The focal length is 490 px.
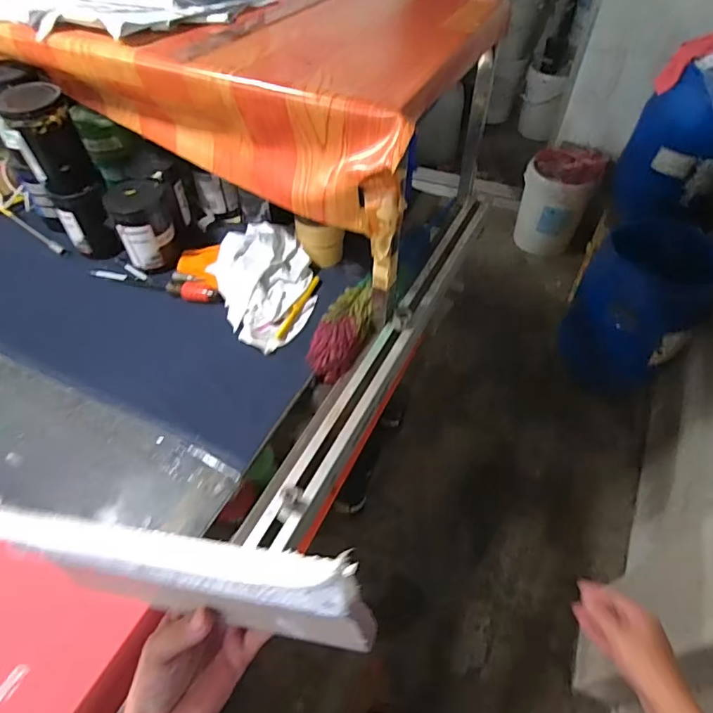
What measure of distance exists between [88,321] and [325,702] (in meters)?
1.065

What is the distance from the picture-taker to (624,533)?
4.751ft

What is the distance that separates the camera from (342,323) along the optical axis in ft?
2.901

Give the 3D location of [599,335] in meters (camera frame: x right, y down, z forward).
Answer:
(0.768, -0.068, 1.537)

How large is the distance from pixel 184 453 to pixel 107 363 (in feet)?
0.846

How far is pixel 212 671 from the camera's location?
1.228ft

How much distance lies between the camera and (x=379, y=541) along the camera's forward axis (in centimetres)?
146.4

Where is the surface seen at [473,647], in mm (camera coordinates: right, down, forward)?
(307, 763, 1273)

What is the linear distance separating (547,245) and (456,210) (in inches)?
46.25

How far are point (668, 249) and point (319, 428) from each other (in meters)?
1.379

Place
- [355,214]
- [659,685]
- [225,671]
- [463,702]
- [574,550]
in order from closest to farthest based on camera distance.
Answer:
1. [225,671]
2. [659,685]
3. [355,214]
4. [463,702]
5. [574,550]

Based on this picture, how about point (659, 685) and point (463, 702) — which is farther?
point (463, 702)

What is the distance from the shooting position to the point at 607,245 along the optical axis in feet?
4.808

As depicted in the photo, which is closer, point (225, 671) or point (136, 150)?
point (225, 671)

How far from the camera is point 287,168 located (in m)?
0.768

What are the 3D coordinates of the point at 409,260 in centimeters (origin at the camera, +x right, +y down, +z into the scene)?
(11.4, -20.6, 104.3)

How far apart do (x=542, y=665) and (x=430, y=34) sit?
4.753ft

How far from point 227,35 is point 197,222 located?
1.410 ft

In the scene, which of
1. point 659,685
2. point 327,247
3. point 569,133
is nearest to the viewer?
point 659,685

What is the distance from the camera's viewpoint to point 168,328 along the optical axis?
0.928 meters

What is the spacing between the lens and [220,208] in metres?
1.121

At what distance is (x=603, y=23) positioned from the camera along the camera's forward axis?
1834 millimetres

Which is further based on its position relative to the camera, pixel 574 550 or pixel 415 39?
pixel 574 550
